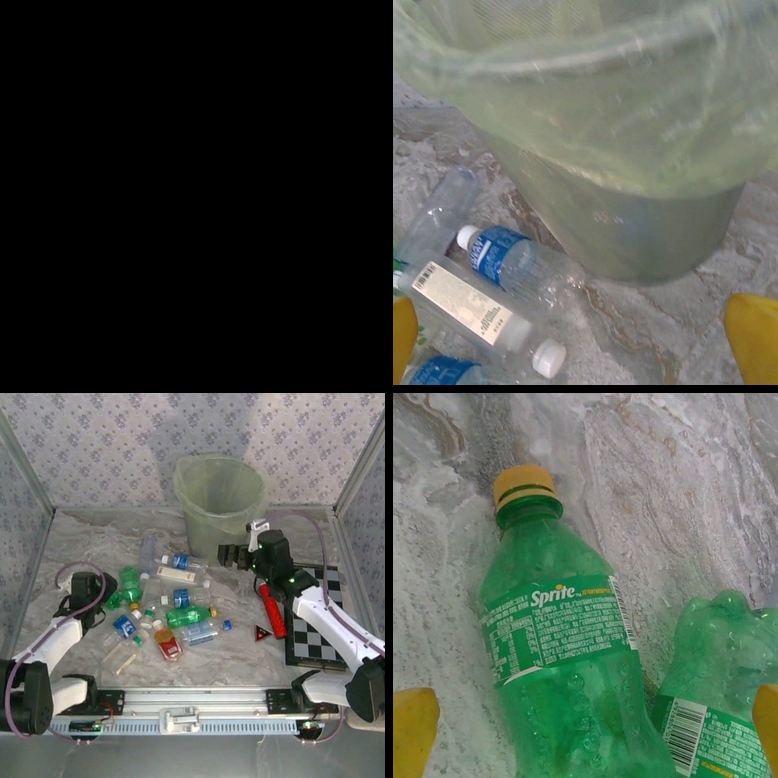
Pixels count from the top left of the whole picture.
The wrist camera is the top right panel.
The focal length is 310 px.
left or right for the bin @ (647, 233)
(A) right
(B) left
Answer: A
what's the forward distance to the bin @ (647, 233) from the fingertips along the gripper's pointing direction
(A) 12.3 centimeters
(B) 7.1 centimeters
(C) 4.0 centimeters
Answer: A
